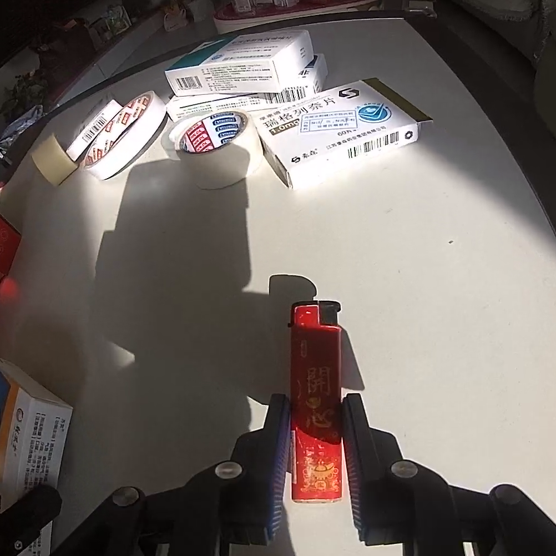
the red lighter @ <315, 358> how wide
approx. 1.6 centimetres
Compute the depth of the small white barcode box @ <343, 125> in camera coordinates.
approx. 18.5 centimetres
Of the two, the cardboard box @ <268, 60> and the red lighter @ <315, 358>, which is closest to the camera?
the red lighter
